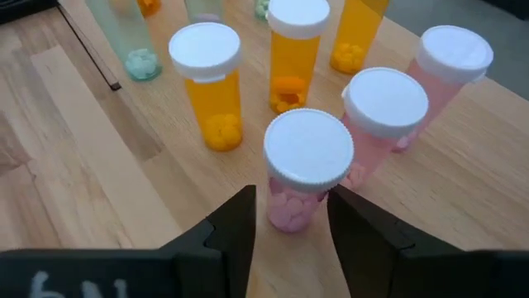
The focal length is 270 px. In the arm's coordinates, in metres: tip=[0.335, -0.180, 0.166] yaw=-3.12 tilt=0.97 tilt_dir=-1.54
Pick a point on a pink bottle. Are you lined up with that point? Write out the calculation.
Pink bottle: pixel (306, 169)
Spot straight below the gripper: (294, 195)
Error right in the picture ≈ 0.000 m
Error up in the picture ≈ -0.009 m (measured parallel to the ground, though from here the point appears above the landing spot)
Picture right, in the arm's axes = (cos(yaw), sin(yaw)) = (cos(-3.12), sin(-3.12)) = (-1.000, -0.022)
Picture up, in the arm's axes = (-sin(yaw), cos(yaw)) = (0.022, -1.000)
Move = error right · picture right + error up · picture up = 0.000 · (-1.000, -0.022) + (-0.009) · (0.022, -1.000) = (0.000, 0.009) m
Target = tip + move = (0.335, -0.180) + (0.000, 0.009) = (0.335, -0.171) m
Length of the move = √(0.000² + 0.009²) = 0.009 m
Lined up (within 0.02 m)? 0.009 < 0.02, so yes
